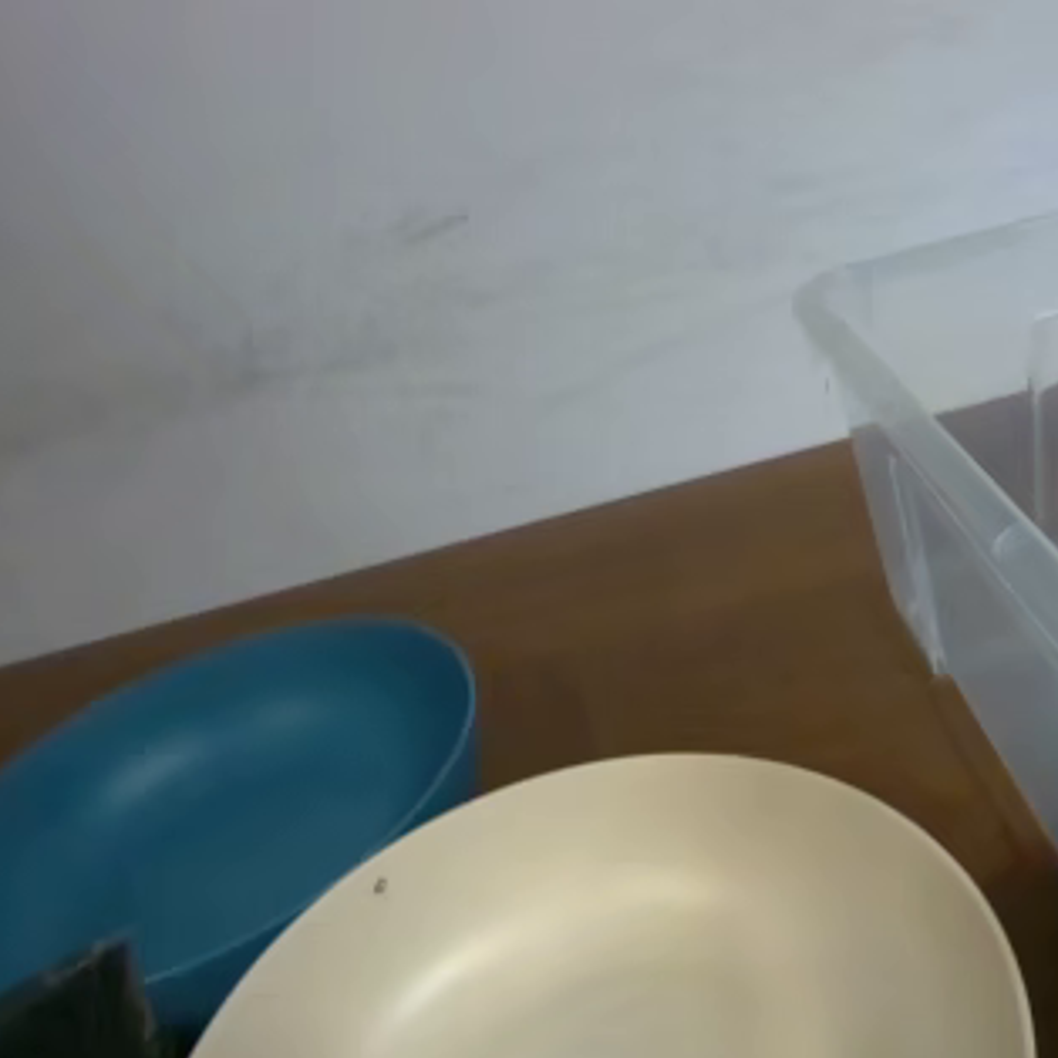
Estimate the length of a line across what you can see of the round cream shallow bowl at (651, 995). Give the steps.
Physical span ≈ 19.5 cm
Opposite edges: (240, 983), (1019, 983)
Span in the image = 1019 - 240 = 779 px
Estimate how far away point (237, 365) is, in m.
0.559
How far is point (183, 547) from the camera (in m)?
0.600
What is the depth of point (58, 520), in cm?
58.3
